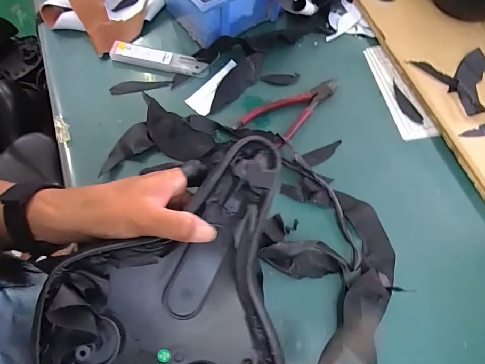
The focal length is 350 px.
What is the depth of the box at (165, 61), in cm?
45.3
